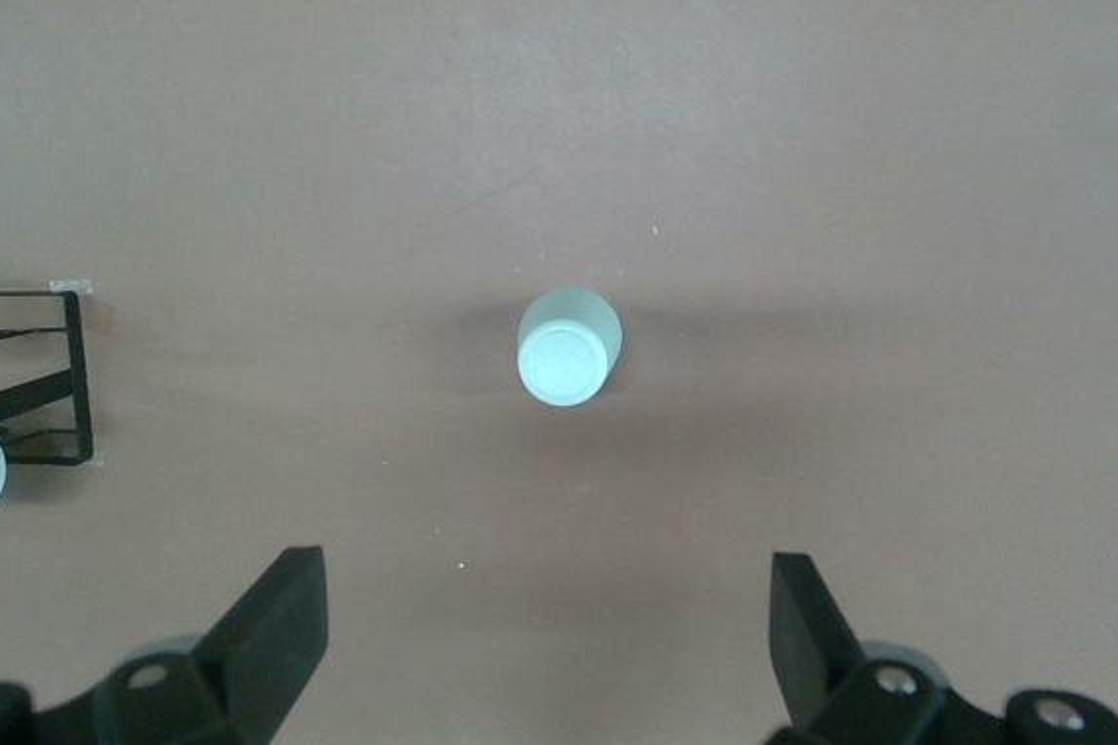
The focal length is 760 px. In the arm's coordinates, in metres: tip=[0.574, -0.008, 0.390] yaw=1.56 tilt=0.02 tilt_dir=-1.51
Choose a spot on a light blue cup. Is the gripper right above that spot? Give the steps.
Light blue cup: pixel (568, 330)
Spot straight below the gripper: (592, 332)
Gap right in the picture ≈ -0.015 m
Gap up in the picture ≈ 0.002 m
Picture right, in the arm's axes = (cos(yaw), sin(yaw)) = (cos(1.56), sin(1.56)) = (0.011, 1.000)
Picture up, in the arm's axes = (-sin(yaw), cos(yaw)) = (-1.000, 0.011)
Move = gap right × picture right + gap up × picture up = -0.015 × (0.011, 1.000) + 0.002 × (-1.000, 0.011) = (-0.002, -0.015) m
New position = tip + move = (0.574, -0.008) + (-0.002, -0.015) = (0.572, -0.023) m
Distance to move = √((-0.002)² + (-0.015)²) = 0.015 m
Lined up (within 0.02 m)? 0.015 < 0.02, so yes
